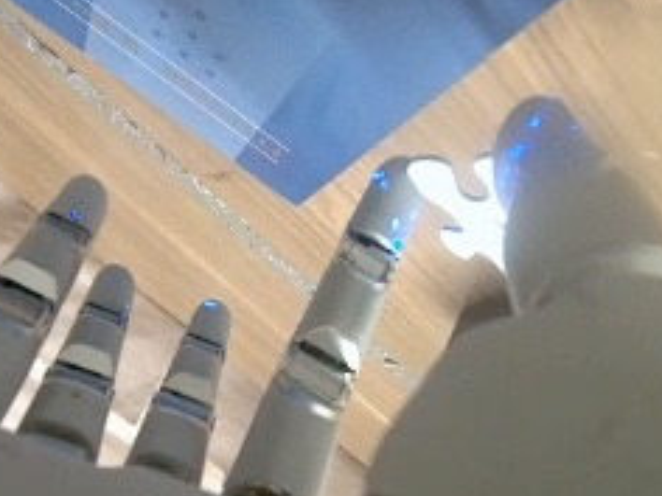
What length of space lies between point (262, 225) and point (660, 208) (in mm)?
216

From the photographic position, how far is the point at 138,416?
0.604 m

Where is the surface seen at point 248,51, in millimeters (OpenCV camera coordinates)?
(-32, -65, 234)

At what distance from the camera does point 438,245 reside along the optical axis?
325mm

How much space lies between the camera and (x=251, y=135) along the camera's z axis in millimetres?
276

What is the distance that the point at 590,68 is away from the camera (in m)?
0.214

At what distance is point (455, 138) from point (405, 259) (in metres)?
0.101

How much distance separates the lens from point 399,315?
408mm

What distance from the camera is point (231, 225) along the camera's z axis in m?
0.410

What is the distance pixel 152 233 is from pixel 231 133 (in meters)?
0.231

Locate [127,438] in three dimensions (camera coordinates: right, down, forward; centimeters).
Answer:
(-20.6, 17.8, 59.3)

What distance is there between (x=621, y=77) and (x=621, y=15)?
0.84 inches

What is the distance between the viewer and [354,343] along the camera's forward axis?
0.480 ft

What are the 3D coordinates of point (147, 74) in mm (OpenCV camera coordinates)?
(-81, -69, 271)

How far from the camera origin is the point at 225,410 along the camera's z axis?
67.4 cm

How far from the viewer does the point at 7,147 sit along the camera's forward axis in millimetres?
474
